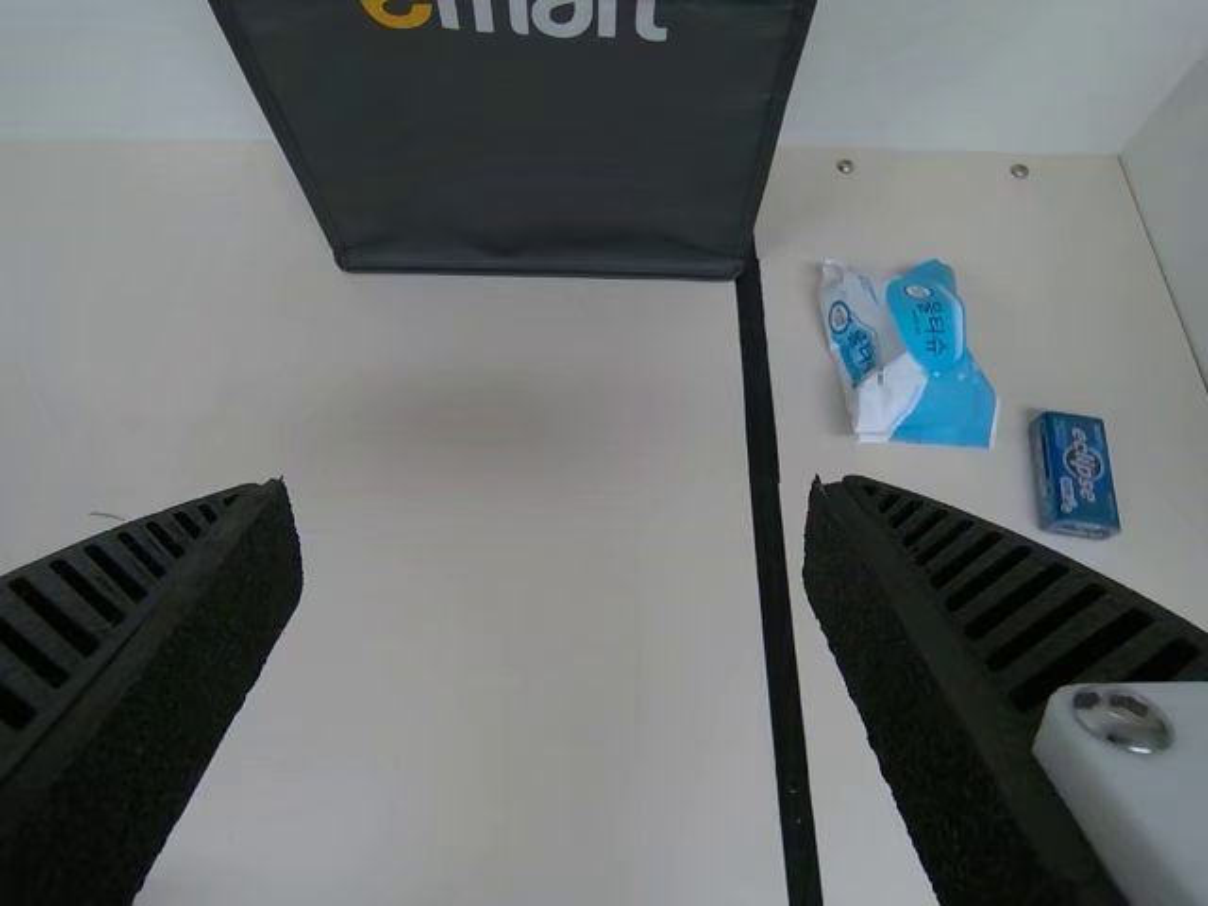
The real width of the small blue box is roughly four centimetres.
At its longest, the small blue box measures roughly eight centimetres.
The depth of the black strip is forty-six centimetres.
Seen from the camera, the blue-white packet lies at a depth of forty-four centimetres.
